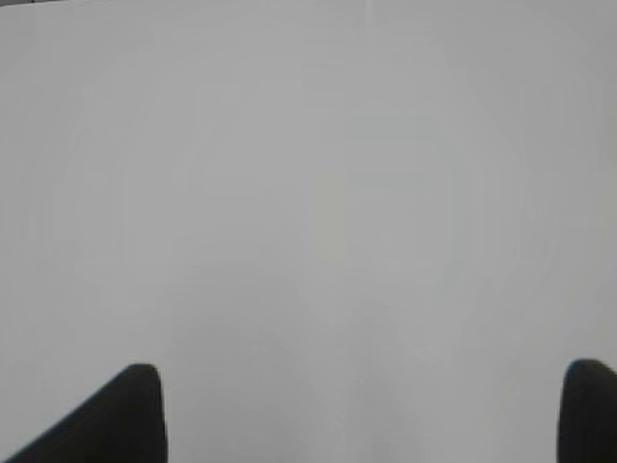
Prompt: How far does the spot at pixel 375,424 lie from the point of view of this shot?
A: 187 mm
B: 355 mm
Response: B

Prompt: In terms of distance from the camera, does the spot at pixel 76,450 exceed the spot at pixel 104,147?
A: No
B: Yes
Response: A

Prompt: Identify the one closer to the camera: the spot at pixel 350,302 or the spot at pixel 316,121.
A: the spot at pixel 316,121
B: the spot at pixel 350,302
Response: B

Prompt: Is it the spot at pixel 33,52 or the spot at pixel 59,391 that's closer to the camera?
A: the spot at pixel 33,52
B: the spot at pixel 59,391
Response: B

